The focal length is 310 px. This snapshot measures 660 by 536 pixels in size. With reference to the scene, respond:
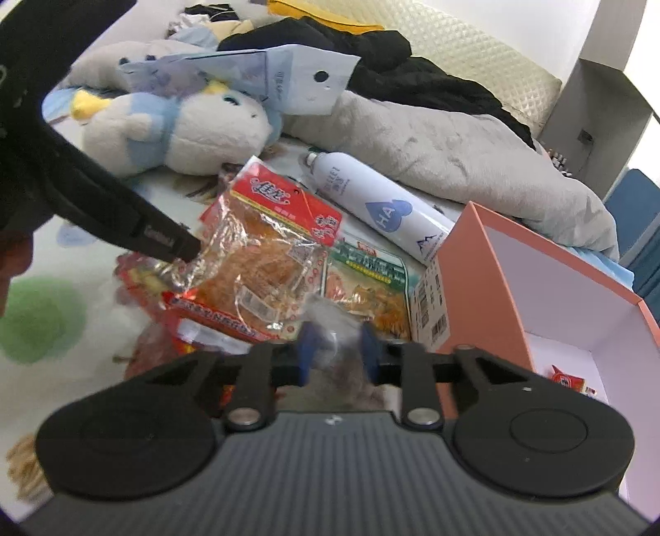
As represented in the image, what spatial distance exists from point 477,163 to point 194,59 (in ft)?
1.513

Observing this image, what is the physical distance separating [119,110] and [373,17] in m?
1.655

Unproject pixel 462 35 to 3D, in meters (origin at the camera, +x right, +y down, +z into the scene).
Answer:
(0.722, -1.252, 1.292)

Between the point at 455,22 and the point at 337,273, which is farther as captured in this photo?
the point at 455,22

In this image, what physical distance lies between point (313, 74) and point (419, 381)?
36.3 centimetres

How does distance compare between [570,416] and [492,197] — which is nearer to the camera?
[570,416]

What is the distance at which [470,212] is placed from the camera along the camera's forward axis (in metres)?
0.224

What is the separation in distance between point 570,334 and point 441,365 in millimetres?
359

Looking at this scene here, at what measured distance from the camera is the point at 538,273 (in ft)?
0.850

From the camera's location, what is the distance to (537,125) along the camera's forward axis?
149.2 centimetres

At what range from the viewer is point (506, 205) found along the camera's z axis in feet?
1.530

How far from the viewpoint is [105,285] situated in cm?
19.8

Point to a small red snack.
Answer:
[571, 382]

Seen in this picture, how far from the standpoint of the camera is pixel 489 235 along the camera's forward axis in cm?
24.3

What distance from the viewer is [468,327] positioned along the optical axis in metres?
0.174

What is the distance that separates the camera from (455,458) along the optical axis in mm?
44

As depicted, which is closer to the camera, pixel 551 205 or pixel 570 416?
pixel 570 416

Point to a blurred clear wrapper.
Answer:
(330, 325)

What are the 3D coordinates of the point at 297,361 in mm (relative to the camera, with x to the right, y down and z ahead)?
(-12, 33, 91)
